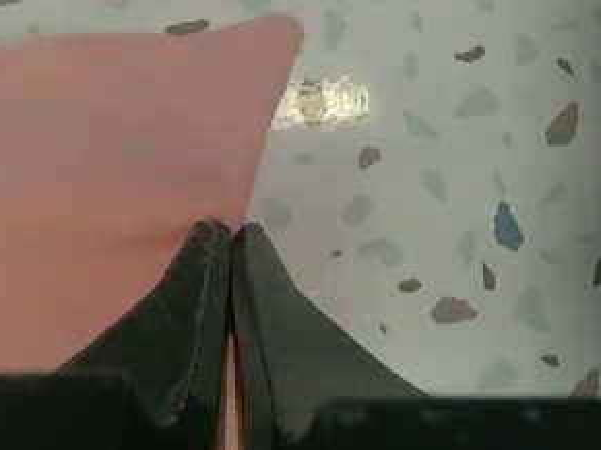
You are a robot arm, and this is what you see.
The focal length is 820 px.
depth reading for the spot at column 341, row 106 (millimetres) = 347
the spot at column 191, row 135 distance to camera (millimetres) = 316
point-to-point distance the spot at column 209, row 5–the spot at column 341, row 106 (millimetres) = 71
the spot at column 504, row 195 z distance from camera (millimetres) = 366
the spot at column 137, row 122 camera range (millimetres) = 307
